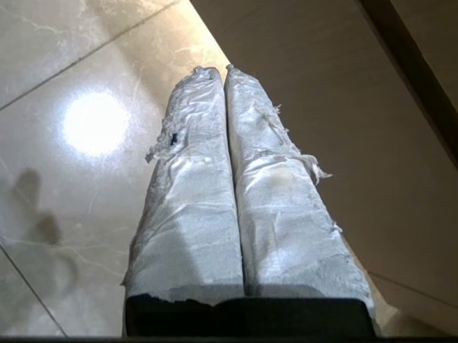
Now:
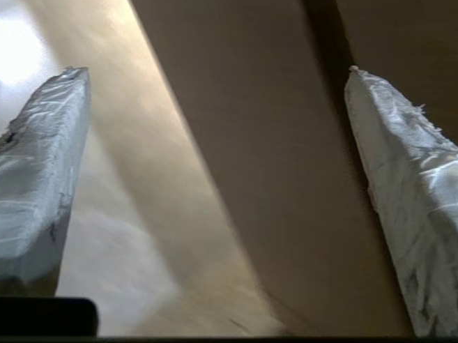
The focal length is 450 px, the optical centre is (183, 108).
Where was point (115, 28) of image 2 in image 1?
[195, 57]
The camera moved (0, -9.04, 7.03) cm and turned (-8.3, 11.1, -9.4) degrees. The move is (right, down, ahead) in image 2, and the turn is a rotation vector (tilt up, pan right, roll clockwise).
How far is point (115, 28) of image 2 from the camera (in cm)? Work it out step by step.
Same point in image 1: (195, 57)
Lens distortion: small
Without the rotation = (195, 57) rotated by (8.3, -11.1, 9.4) degrees = (121, -16)
Parallax in y = -16 − 28 = -44 px
Pixels from centre = -16 − 108 = -124 px
Depth = (focal length × move down − pixels from centre × move ahead) ÷ parallax = (450 × (-9.04) − (-124) × 7.03) ÷ (-44) = (-4068 − (-871.72)) ÷ (-44) = -3196.28 ÷ (-44) = 72.6 cm
